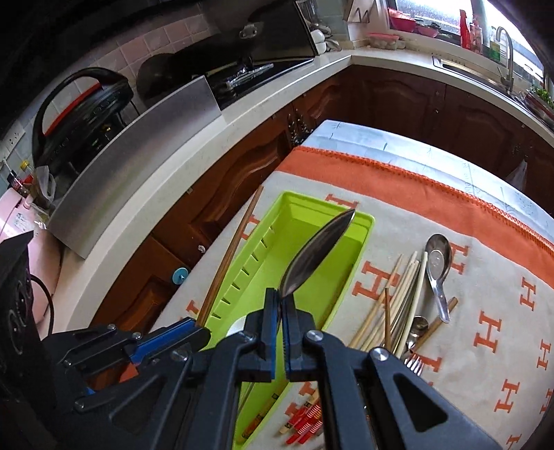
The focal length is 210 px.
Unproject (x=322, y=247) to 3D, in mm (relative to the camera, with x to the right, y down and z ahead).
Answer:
(25, 5, 118)

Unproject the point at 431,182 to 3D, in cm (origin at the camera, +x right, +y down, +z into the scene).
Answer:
(24.5, -8.9, 26.4)

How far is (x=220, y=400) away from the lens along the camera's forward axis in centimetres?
4.6

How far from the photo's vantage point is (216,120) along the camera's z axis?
331 mm

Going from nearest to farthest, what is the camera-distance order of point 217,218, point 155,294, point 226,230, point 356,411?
point 356,411 < point 226,230 < point 155,294 < point 217,218

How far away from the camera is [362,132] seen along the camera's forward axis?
0.38 m

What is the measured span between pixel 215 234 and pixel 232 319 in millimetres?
224

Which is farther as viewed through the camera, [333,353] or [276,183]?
[276,183]

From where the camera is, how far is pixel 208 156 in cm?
29.8

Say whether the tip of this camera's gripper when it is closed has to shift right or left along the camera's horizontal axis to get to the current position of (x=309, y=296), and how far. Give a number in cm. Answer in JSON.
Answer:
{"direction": "right", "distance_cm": 3.3}

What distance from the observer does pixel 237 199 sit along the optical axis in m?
0.43

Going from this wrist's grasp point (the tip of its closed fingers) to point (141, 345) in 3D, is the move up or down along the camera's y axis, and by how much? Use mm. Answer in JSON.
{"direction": "down", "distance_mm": 36}

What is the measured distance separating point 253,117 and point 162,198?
0.21m

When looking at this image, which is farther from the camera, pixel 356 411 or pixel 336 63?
pixel 336 63

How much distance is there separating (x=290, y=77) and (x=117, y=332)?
0.57 m

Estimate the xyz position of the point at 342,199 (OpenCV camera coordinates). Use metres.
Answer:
(0.092, -0.055, 0.289)

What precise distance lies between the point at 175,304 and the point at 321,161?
0.32m

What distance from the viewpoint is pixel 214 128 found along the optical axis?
1.023ft

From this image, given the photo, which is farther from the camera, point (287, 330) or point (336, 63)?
point (336, 63)

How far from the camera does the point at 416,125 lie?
576mm

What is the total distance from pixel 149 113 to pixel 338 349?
35.4 centimetres

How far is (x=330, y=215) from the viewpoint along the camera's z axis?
0.802 feet

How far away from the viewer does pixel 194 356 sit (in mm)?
71

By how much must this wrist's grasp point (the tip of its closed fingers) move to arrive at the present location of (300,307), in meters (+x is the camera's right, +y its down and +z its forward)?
(0.023, 0.039, 0.095)

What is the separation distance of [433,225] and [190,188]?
0.37m

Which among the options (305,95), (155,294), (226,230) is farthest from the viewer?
(305,95)

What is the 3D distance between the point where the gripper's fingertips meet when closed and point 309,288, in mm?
111
